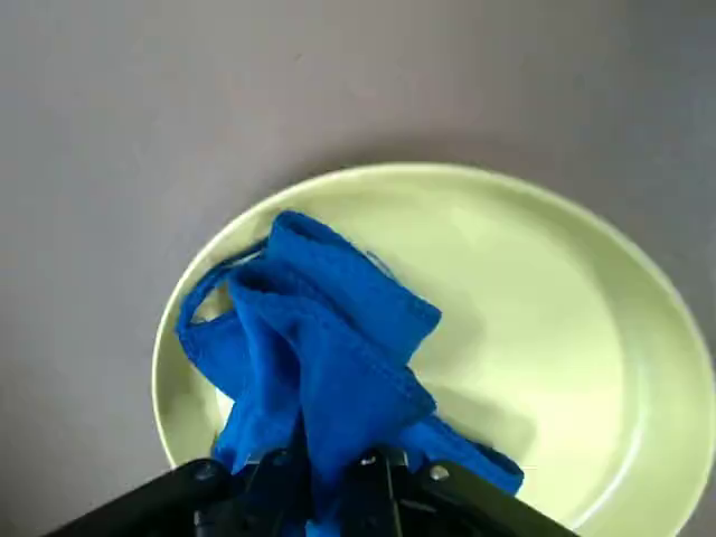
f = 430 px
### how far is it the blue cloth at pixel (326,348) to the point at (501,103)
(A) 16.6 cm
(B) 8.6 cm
B

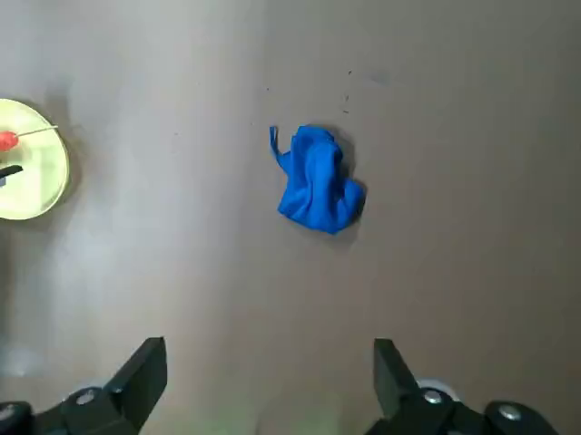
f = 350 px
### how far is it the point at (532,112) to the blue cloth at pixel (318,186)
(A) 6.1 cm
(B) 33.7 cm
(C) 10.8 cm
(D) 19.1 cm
B

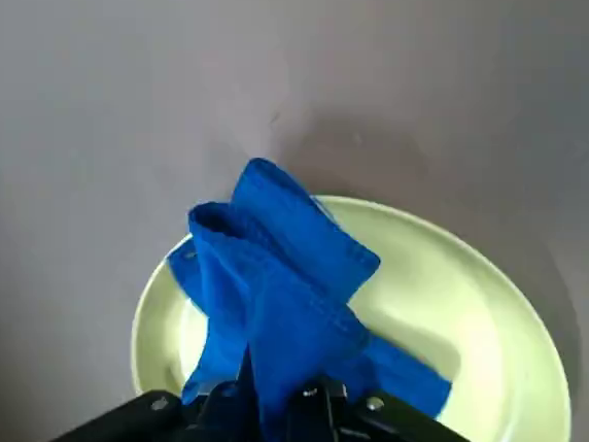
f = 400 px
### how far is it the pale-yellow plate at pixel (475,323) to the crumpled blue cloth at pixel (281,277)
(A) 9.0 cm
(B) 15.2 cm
A

